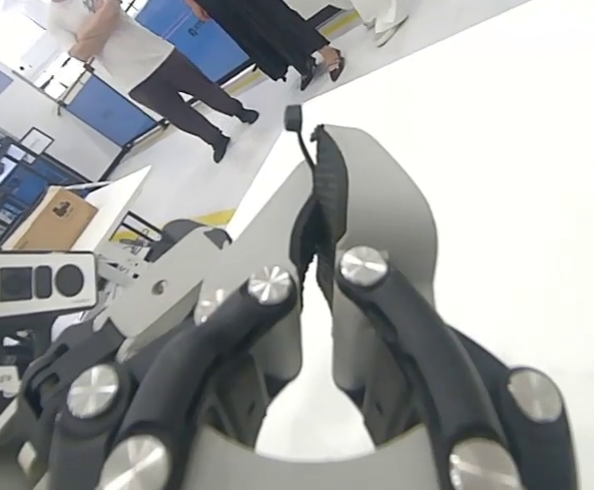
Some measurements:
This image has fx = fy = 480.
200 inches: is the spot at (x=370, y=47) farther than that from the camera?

no

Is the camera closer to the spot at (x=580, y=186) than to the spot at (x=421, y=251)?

no

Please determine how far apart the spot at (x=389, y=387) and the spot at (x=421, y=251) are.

1.1 inches

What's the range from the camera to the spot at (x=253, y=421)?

3.7 inches

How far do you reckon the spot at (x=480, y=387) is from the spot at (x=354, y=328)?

0.9 inches

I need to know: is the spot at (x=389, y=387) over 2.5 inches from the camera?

yes

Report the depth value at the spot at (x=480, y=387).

2.9 inches

